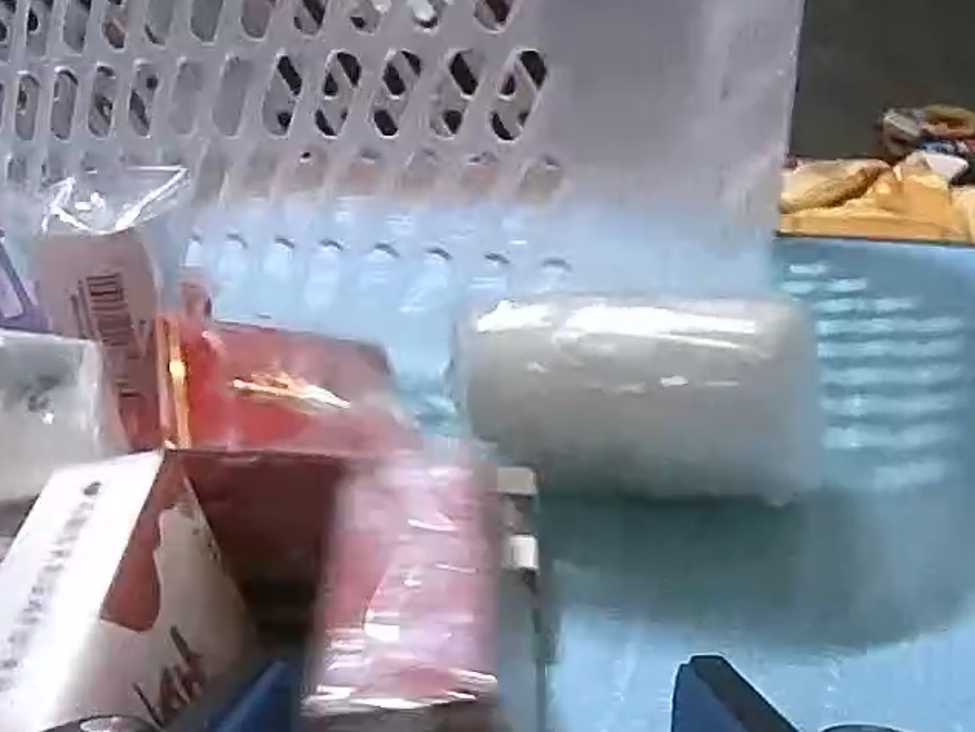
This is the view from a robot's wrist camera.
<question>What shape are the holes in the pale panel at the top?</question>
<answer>elongated ovals</answer>
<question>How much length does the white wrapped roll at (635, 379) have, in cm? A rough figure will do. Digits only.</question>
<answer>7</answer>
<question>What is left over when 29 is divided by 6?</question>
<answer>Dividing 29 by 6 leaves a remainder of 5.</answer>
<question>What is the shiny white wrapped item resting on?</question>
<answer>a light blue surface</answer>
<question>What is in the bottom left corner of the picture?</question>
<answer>a white and red box</answer>
